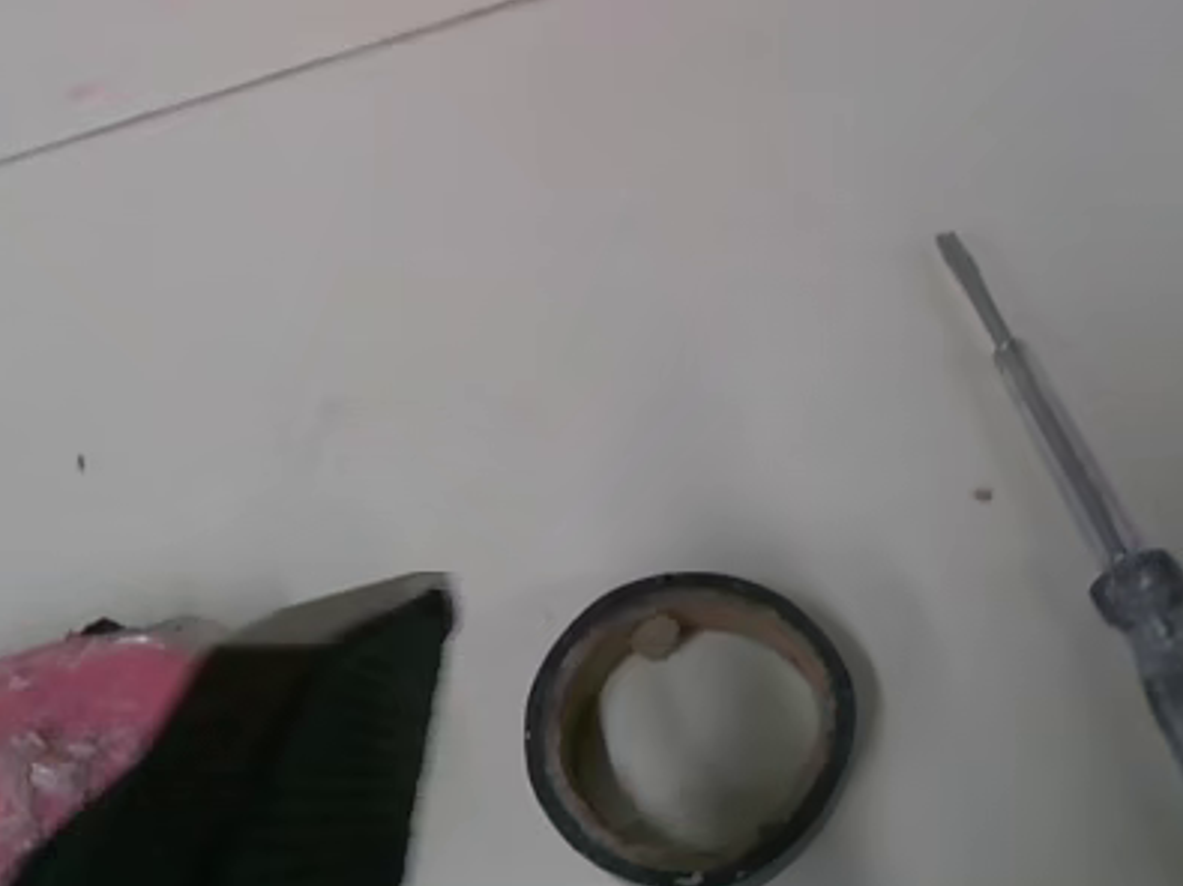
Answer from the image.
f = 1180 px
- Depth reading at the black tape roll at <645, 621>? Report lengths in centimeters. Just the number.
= 16.4
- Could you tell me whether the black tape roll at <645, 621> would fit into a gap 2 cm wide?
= no
